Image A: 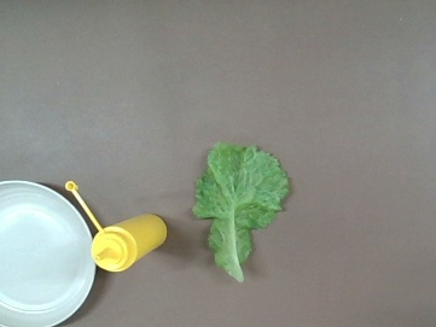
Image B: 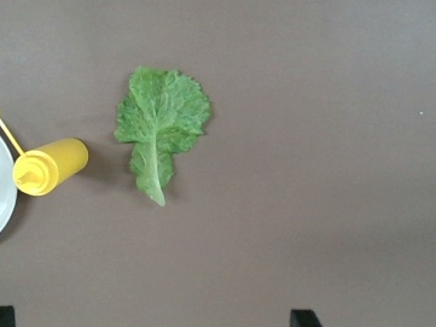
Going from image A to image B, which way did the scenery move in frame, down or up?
Up.
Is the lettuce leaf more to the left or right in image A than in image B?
Right.
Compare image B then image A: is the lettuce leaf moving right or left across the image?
Right.
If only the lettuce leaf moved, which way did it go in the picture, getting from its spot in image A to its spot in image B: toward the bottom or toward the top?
Toward the top.
